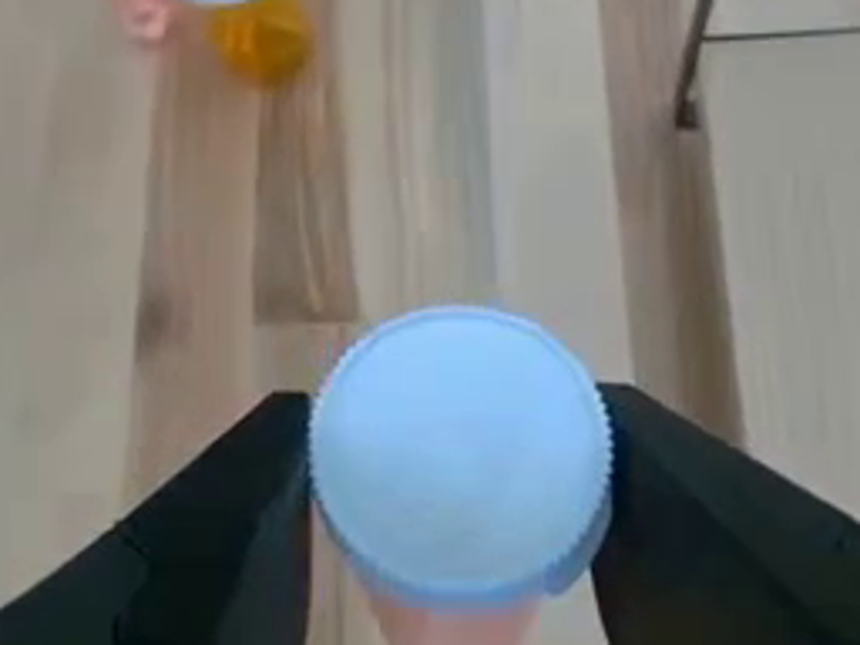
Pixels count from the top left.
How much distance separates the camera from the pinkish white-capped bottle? 0.088 meters
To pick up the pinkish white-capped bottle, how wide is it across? 0.026 meters
